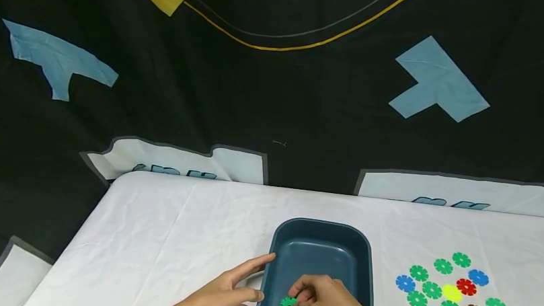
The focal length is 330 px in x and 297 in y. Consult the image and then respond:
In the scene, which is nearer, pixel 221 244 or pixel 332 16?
pixel 332 16

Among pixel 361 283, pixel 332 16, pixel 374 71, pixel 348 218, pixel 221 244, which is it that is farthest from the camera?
pixel 348 218

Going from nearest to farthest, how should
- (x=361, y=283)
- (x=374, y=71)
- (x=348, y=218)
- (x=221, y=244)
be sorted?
(x=374, y=71)
(x=361, y=283)
(x=221, y=244)
(x=348, y=218)

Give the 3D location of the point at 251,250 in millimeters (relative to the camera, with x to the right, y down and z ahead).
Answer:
(-36, 202, 599)

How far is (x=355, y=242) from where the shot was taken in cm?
54.5

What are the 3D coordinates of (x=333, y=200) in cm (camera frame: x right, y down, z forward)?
(13.3, 11.5, 69.7)

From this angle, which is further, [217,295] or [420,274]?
[420,274]

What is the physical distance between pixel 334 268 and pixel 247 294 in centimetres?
19.3

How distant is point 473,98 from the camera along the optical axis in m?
0.480

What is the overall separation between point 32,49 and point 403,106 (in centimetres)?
53.5

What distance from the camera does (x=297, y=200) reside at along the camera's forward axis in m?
0.693

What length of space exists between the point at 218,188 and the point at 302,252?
0.781 ft

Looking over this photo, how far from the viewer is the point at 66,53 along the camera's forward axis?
0.499 metres

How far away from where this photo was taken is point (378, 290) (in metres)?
0.549

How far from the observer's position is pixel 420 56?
44.5cm

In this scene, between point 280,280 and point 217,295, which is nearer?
point 217,295

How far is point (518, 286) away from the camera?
54.6cm

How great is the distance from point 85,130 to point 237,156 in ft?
0.932

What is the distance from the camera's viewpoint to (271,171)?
0.693m

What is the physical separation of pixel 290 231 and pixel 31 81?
0.461 metres

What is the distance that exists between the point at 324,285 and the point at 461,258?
1.004ft

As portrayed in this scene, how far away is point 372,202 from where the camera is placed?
2.292 feet

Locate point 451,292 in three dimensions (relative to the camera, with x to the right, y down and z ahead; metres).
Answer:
(0.306, 0.265, 0.543)
